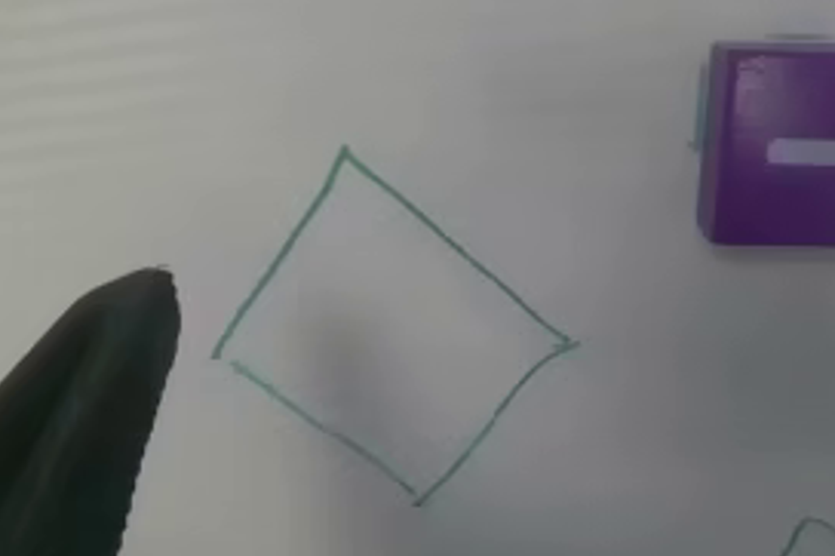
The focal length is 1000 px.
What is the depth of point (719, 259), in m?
0.173
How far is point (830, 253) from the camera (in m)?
0.172
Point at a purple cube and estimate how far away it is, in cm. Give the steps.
Position in the image: (808, 99)
Edges: (809, 243), (814, 41)
Size in the image = √((814 − 809)² + (243 − 41)²) = 202 px
Actual size ≈ 3.0 cm
Distance = focal length × actual size / size in the image = 1000 × 3.0 / 202 = 14.9 cm
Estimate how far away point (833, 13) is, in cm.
15.8
